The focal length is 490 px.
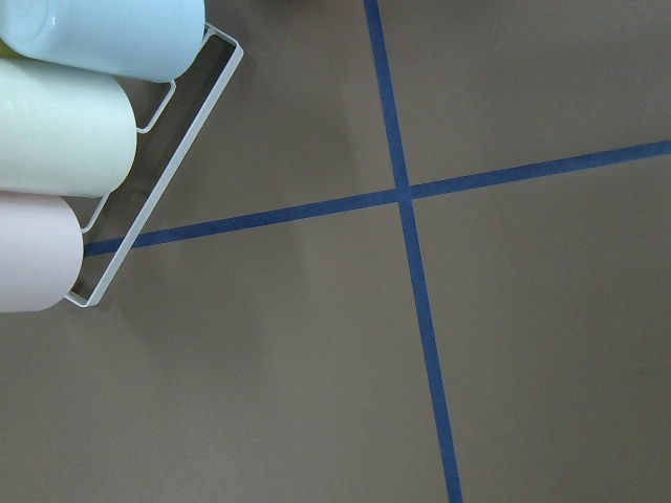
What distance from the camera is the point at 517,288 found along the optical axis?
0.347m

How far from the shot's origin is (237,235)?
363 millimetres

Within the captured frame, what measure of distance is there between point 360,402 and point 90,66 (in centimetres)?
27.2

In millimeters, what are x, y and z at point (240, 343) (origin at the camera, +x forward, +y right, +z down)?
(363, -71, 66)

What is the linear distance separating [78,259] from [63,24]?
0.412 feet

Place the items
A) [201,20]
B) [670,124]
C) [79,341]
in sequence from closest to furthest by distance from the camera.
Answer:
1. [201,20]
2. [670,124]
3. [79,341]

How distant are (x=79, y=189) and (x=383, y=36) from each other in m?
0.231

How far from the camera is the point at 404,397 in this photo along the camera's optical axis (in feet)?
1.160

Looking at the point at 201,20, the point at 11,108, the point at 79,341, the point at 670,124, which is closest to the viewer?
the point at 11,108

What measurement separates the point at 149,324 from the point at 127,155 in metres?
0.145

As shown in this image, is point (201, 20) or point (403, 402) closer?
point (201, 20)

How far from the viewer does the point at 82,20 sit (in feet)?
0.740

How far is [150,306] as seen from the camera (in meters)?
0.369

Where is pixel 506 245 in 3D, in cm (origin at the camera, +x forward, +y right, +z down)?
(34.8, 12.2, -0.6)

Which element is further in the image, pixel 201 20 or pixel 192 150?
pixel 192 150

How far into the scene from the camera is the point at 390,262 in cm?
35.4

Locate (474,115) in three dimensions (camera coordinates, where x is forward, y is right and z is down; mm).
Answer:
(350, 99, -99)

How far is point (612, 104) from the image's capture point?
0.342m

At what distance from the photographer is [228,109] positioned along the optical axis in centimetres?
36.4

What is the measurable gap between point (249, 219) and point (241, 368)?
0.364ft

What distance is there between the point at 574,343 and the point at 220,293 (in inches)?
10.12

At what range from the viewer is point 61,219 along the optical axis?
0.901 feet
